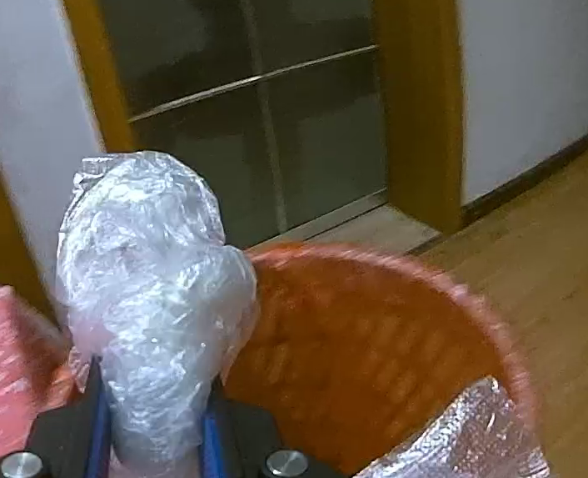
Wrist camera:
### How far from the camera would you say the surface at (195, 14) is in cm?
119.2cm

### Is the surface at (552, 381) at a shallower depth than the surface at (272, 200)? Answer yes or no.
yes

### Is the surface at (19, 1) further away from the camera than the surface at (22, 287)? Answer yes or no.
no

